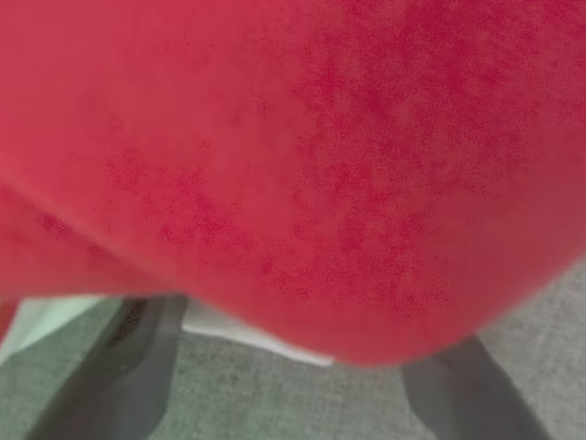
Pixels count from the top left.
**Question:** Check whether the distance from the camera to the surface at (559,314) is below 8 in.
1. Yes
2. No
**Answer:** 1

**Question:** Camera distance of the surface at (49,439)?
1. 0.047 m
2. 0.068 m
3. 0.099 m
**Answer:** 2

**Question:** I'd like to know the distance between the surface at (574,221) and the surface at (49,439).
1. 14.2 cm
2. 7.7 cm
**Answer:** 2

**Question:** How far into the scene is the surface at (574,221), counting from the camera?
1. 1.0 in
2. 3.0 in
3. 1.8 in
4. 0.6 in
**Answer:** 2

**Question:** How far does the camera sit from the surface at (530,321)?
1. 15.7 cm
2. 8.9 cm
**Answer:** 2

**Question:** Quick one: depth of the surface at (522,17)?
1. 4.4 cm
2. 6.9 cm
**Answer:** 2

